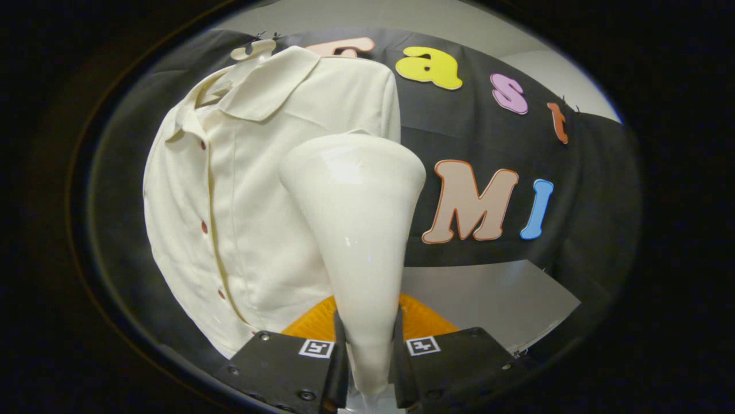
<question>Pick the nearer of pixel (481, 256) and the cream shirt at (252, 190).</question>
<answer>the cream shirt at (252, 190)</answer>
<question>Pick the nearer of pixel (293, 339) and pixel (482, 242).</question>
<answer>pixel (293, 339)</answer>
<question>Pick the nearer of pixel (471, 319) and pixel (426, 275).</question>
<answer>pixel (471, 319)</answer>
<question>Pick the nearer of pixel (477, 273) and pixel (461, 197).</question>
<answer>pixel (477, 273)</answer>
